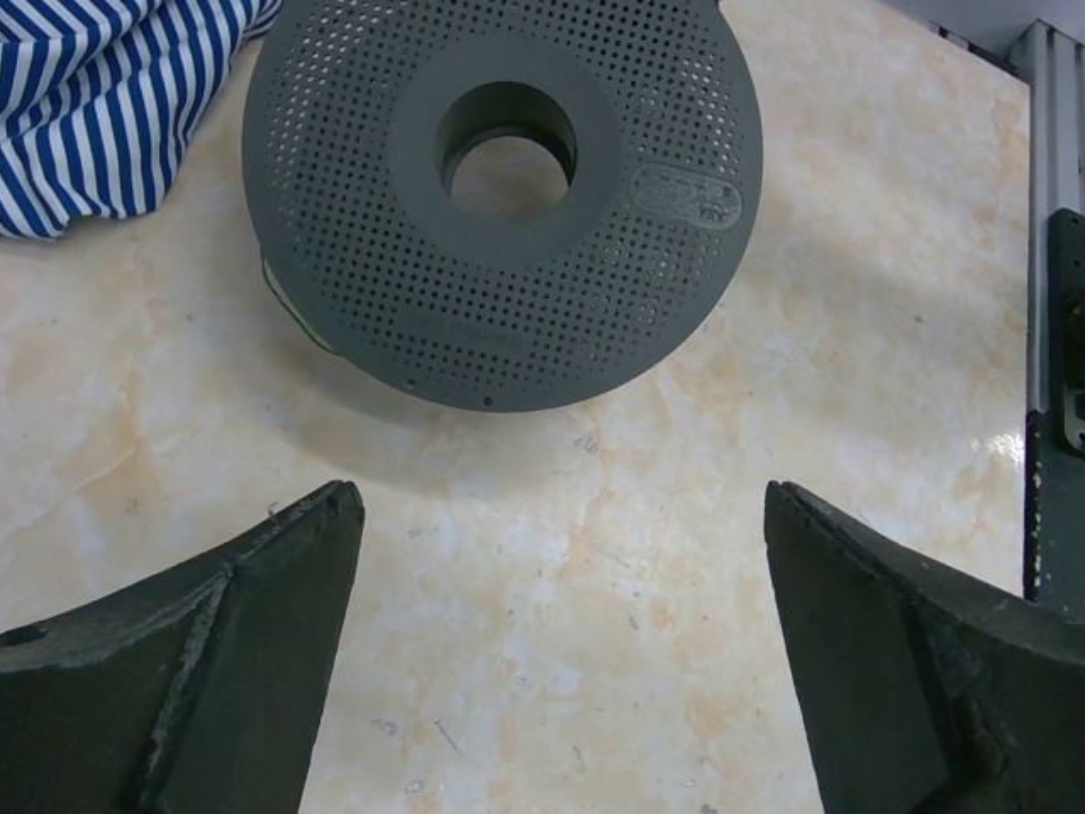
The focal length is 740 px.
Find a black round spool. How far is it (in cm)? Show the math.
Position in the image: (497, 314)
Endpoints: (250, 205), (756, 205)
Apparent size = 756 - 250 = 506 px
True size ≈ 19.3 cm
Depth = focal length * true size / apparent size = 740 * 19.3 / 506 = 28.2 cm
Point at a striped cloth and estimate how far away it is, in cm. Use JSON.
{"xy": [17, 105], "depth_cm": 30.7}
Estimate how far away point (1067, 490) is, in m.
0.443
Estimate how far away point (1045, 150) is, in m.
0.567
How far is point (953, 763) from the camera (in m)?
0.077
